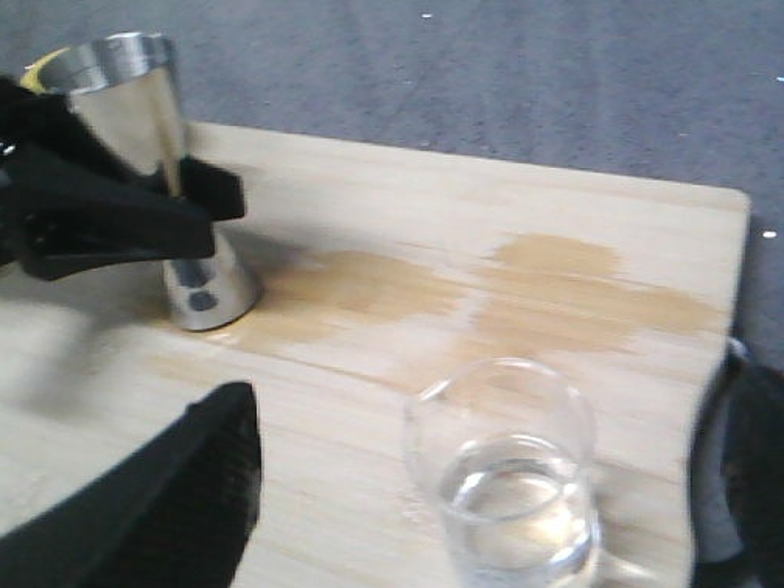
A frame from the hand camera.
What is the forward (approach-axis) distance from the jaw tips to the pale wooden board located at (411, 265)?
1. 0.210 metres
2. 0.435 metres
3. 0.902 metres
1.
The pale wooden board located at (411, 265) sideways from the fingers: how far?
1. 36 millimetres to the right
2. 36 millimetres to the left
2.
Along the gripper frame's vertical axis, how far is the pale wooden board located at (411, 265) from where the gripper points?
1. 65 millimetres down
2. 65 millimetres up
1.
